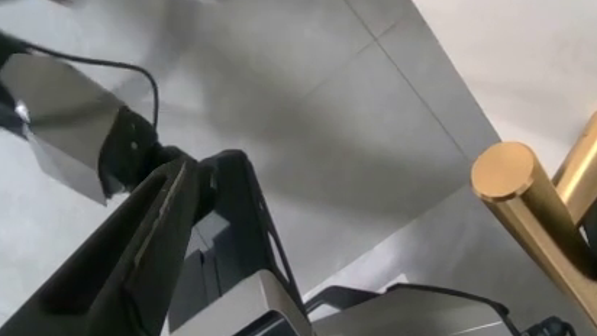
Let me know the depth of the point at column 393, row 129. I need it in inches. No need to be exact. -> approx. 29 in
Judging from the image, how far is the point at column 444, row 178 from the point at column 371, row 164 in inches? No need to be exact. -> approx. 6 in
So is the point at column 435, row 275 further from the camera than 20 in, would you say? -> yes
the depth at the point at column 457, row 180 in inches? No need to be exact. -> approx. 33 in
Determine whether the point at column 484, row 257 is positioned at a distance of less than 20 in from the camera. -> no
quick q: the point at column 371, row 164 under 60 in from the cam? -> yes
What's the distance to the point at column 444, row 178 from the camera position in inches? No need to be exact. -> approx. 32 in
